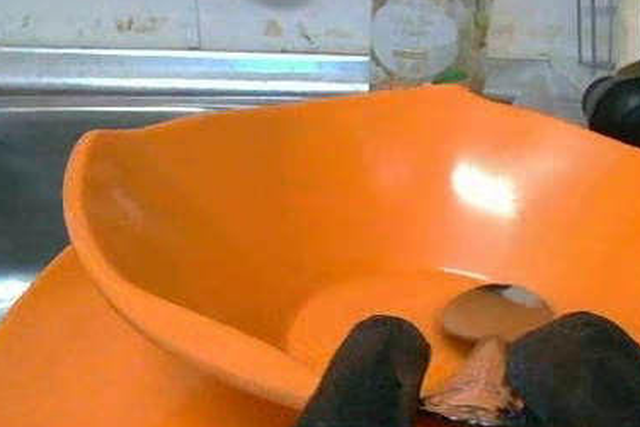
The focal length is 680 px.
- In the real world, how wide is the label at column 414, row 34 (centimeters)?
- 5.8cm
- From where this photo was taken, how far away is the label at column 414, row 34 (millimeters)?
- 439mm
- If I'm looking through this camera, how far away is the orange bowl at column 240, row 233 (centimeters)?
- 22.6cm
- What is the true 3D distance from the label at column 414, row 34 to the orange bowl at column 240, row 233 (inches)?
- 10.3in
